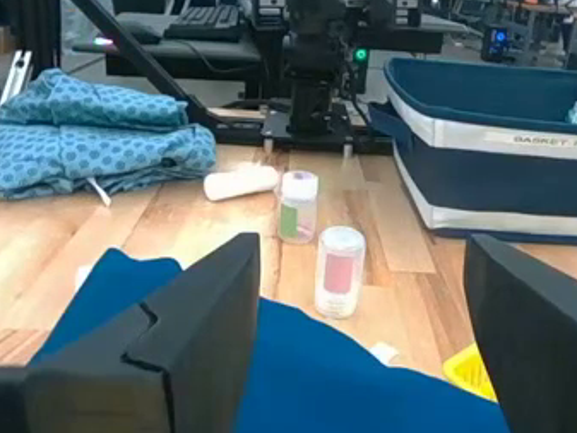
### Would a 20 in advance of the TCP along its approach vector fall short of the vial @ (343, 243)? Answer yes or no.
No

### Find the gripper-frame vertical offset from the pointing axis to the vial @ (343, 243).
Down by 5.4 in

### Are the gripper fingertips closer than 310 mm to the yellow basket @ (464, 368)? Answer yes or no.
Yes

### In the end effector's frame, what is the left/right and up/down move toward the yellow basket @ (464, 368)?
Right by 2.6 in; down by 5.9 in

